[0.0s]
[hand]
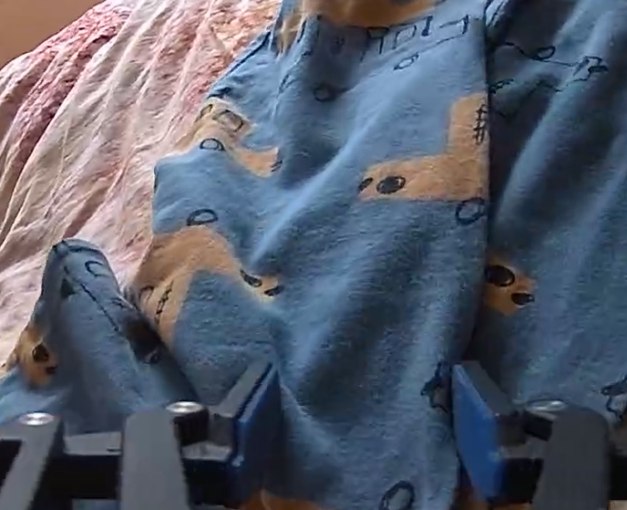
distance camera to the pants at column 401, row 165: 8 inches.
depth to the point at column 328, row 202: 8 inches.
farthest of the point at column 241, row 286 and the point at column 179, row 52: The point at column 179, row 52.
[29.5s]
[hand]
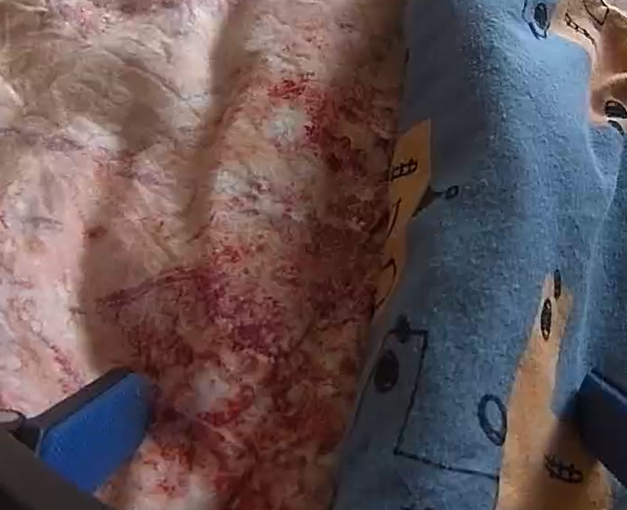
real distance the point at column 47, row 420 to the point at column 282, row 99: 4 inches.
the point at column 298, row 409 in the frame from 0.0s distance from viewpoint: 7 inches.
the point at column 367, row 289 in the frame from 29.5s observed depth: 6 inches.
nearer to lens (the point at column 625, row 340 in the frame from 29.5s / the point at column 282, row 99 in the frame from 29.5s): The point at column 625, row 340 in the frame from 29.5s.
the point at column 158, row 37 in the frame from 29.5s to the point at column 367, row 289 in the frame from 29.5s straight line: 4 inches.
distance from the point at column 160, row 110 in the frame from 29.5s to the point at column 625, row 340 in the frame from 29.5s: 6 inches.
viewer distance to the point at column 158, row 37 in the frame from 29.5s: 8 inches.
